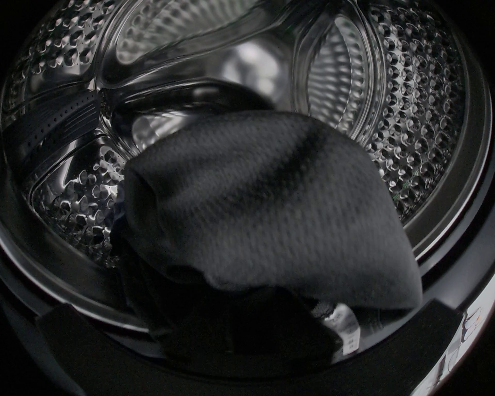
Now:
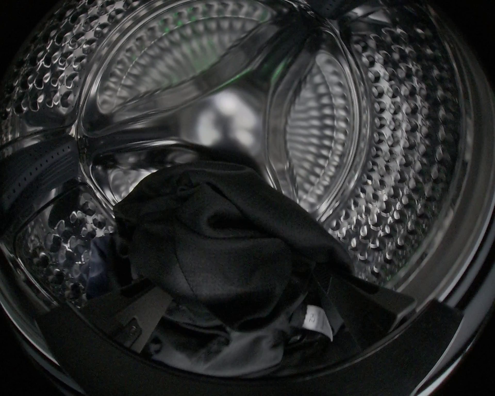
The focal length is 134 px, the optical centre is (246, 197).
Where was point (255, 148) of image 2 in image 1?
[276, 94]
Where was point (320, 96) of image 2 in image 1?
[337, 54]
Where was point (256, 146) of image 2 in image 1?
[277, 92]
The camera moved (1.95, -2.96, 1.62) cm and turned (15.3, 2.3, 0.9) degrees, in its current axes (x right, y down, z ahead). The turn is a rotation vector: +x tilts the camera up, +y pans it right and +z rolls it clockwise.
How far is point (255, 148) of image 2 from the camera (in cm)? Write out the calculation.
Same point in image 1: (276, 94)
Lens distortion: too large to triangulate
Depth by eye ≈ 15.1 cm
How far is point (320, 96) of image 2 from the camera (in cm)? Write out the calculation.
Same point in image 1: (337, 54)
Lens distortion: too large to triangulate
Depth by eye ≈ 15.2 cm
